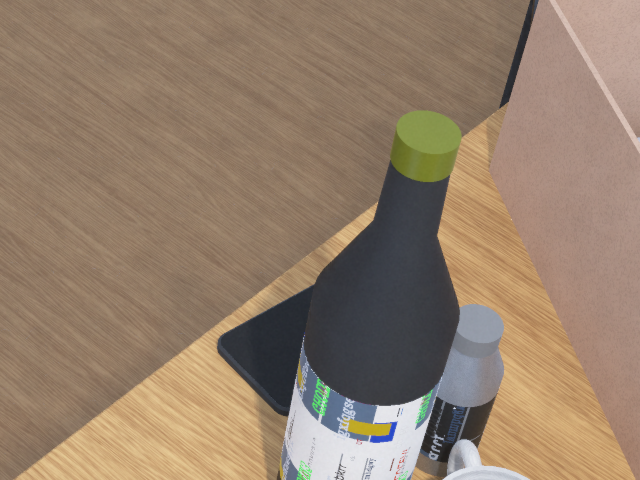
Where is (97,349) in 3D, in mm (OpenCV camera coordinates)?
(-336, 166, 2126)

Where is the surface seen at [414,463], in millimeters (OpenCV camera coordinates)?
(53, 124, 783)

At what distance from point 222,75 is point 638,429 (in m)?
1.840

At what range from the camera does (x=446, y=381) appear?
32.19 inches

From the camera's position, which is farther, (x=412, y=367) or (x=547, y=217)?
(x=547, y=217)

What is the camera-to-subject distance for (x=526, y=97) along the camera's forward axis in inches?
39.69

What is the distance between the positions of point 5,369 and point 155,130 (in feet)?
1.957

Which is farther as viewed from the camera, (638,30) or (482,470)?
(638,30)

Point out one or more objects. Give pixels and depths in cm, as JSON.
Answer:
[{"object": "bottle", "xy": [379, 325], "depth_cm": 68.3}]

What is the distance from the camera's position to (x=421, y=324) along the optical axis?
2.250 ft

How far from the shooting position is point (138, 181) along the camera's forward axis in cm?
239.9

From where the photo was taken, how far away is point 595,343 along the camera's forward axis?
3.060ft

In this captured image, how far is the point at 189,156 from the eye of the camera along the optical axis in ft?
8.073

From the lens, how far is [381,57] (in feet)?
8.984

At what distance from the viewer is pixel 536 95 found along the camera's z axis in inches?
39.03

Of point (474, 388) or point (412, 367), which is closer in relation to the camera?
point (412, 367)

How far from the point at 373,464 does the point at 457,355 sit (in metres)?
0.096

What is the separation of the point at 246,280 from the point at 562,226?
4.378ft
